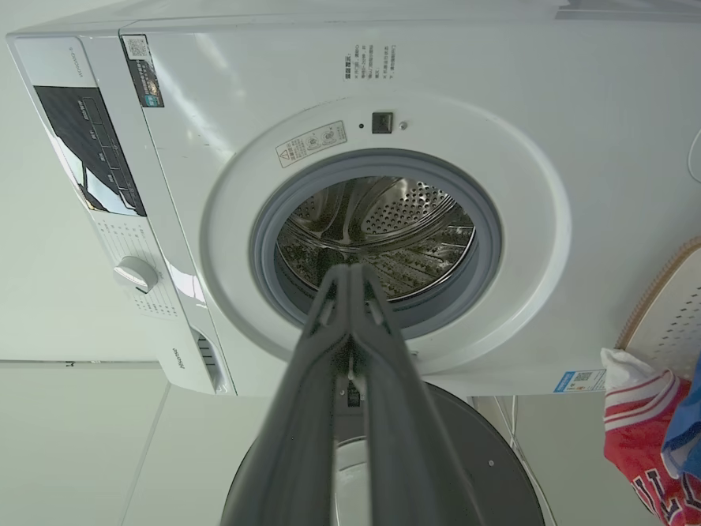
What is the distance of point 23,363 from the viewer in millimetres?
1519

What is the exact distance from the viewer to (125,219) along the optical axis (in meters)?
0.48

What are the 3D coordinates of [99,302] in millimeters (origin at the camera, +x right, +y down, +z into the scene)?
(-864, 136, 1315)

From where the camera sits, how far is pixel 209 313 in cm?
57.7

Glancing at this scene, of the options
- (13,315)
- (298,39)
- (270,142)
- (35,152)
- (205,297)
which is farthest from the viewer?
(13,315)

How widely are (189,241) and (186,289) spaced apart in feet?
0.30

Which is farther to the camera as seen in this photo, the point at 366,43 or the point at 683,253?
the point at 683,253

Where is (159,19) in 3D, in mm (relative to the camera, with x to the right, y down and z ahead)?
(-177, -225, 347)

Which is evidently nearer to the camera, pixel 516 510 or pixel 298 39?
pixel 298 39

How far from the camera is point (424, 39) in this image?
0.34 meters

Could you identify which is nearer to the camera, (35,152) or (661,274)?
(661,274)

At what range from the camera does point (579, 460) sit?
910mm

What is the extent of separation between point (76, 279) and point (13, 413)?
1.927 ft

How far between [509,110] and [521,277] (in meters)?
0.26

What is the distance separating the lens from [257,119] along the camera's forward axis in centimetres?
38.8

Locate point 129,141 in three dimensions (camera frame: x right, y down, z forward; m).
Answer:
(-0.237, -0.130, 0.408)

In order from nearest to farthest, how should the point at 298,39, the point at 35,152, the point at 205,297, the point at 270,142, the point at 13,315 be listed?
the point at 298,39
the point at 270,142
the point at 205,297
the point at 35,152
the point at 13,315

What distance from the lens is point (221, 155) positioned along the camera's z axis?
1.352 ft

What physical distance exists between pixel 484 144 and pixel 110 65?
38.4 centimetres

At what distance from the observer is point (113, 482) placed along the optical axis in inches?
45.81

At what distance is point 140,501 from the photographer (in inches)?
44.31

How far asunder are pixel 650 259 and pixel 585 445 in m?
0.58

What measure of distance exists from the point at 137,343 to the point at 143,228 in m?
1.16
